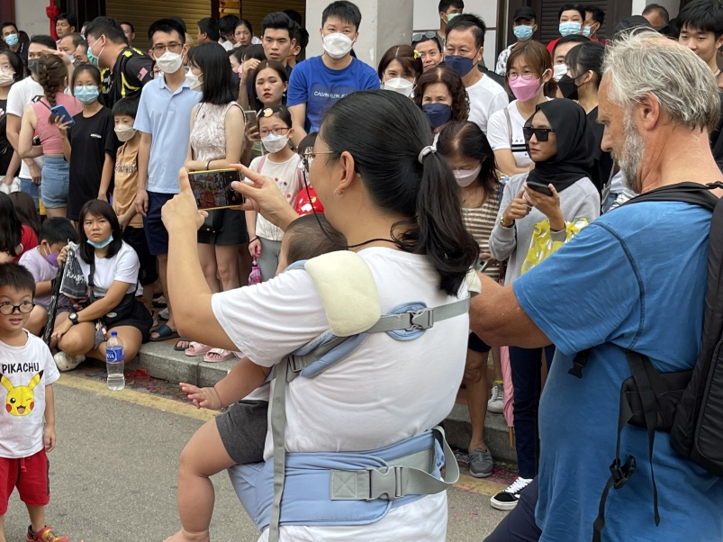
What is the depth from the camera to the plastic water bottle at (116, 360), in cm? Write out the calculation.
Edge pixels: (113, 331), (116, 390)
True size across the view: about 35.7 cm
Size in the image = sqrt((116 - 113)^2 + (390 - 331)^2) = 59 px
Focal length: about 1090 px
Distance from the camera = focal length * true size / size in the image = 1090 * 35.7 / 59 = 659.5 cm
